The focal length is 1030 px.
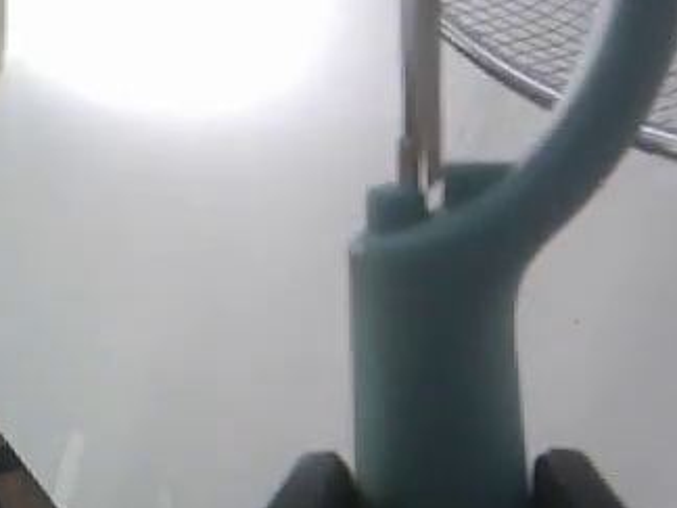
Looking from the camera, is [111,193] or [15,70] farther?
[15,70]

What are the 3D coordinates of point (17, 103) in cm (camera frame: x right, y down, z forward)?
(-19.0, -8.9, 63.4)

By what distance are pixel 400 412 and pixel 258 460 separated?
0.332 metres

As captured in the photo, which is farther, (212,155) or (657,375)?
(212,155)

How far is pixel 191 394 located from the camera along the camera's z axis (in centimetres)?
46.9

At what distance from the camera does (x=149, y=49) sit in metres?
0.516

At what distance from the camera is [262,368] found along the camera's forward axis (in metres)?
0.426

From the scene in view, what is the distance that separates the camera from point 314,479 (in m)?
0.105

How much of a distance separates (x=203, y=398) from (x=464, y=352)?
36.9 centimetres

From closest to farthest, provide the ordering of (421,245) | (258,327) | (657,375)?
(421,245), (657,375), (258,327)

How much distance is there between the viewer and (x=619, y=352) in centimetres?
28.9

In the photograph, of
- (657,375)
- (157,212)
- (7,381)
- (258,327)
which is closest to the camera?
(657,375)

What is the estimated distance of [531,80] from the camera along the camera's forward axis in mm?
242

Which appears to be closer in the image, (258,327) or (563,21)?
(563,21)

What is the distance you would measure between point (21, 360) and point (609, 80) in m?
0.559

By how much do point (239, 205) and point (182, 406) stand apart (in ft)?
0.319

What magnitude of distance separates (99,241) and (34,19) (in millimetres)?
159

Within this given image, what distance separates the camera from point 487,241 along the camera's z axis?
0.331ft

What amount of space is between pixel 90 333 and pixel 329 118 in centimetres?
21.6

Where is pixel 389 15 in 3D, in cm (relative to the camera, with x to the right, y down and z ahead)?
(1.9, -8.8, 38.1)

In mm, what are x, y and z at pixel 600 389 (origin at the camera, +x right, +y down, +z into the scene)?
(76, 39, 293)

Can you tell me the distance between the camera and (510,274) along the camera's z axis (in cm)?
10.2

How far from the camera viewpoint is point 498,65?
0.822ft
